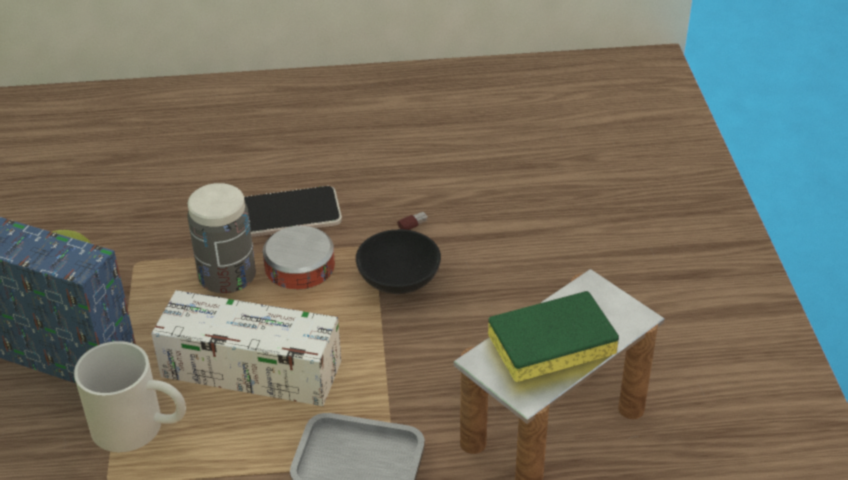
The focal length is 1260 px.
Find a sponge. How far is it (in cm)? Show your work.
Location: (552, 335)
Opposite edges: (498, 350), (607, 320)
Size in pixels = sqrt((607 - 498)^2 + (350 - 320)^2) = 113 px
True size ≈ 11.3 cm
Depth = focal length * true size / size in pixels = 1260 * 11.3 / 113 = 126.0 cm
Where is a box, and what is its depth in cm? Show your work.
Location: (248, 347)
Opposite edges: (152, 332), (339, 363)
Size in pixels = sqrt((339 - 152)^2 + (363 - 332)^2) = 190 px
True size ≈ 20.3 cm
Depth = focal length * true size / size in pixels = 1260 * 20.3 / 190 = 134.6 cm
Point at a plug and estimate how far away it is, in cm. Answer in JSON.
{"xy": [412, 221], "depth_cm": 157.9}
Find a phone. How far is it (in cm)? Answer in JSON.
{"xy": [293, 210], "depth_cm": 160.3}
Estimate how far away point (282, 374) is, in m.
1.34
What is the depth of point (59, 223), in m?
1.60
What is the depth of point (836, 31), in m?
3.17
